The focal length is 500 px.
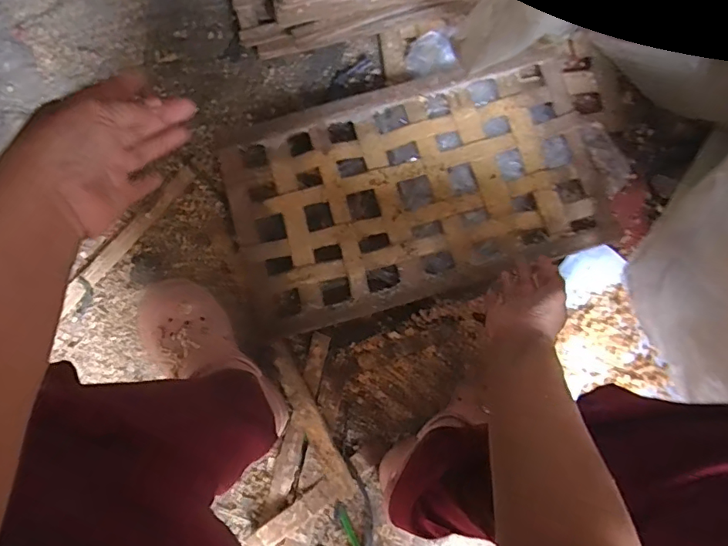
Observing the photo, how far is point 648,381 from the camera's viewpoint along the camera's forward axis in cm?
71.2

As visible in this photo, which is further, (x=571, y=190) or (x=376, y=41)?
(x=376, y=41)

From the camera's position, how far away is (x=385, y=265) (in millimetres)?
727

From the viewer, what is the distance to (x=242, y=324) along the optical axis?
73.6 centimetres

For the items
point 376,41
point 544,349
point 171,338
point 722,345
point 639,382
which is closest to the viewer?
point 544,349

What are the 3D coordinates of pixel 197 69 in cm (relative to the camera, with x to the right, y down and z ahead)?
(-28.9, -35.5, 86.7)

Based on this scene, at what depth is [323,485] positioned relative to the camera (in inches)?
26.94

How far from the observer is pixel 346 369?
0.72 metres

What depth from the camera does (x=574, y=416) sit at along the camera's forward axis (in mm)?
389

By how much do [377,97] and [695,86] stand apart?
434 mm

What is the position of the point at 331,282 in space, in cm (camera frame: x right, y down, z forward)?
(-4.7, 1.4, 73.7)

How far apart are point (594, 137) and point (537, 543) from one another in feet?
2.04

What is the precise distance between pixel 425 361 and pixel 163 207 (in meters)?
0.47

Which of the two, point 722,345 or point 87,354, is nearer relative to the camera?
point 722,345

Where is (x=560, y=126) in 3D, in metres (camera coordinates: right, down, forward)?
(0.301, -0.225, 0.763)

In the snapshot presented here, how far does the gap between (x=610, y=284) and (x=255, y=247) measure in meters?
0.53

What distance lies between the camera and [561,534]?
0.32 metres

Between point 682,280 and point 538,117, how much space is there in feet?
1.11

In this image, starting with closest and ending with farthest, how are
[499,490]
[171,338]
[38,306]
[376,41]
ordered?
[38,306]
[499,490]
[171,338]
[376,41]

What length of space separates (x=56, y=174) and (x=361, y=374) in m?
0.53

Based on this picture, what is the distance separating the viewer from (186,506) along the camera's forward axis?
0.47 metres

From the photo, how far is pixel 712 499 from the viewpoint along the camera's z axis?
1.181 feet

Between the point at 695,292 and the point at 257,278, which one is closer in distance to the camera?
the point at 695,292
